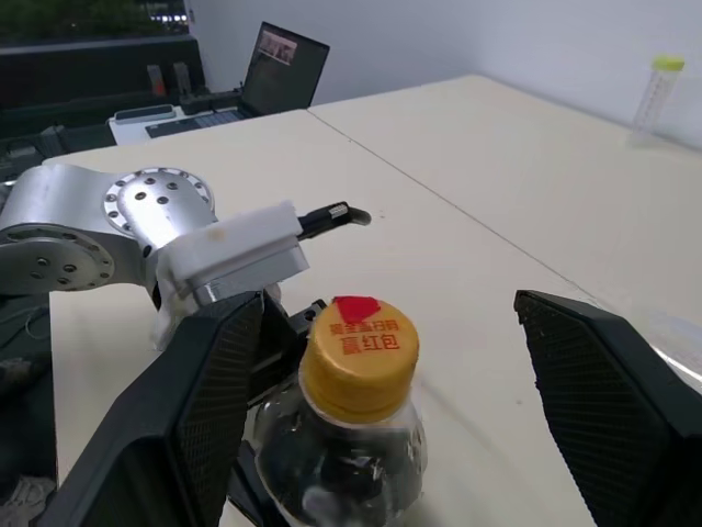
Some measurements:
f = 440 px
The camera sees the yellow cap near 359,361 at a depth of 10.7 cm.
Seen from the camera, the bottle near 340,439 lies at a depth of 12.5 cm.
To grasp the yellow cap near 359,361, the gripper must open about 2.8 cm.
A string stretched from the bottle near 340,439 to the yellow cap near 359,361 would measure 3.3 cm.
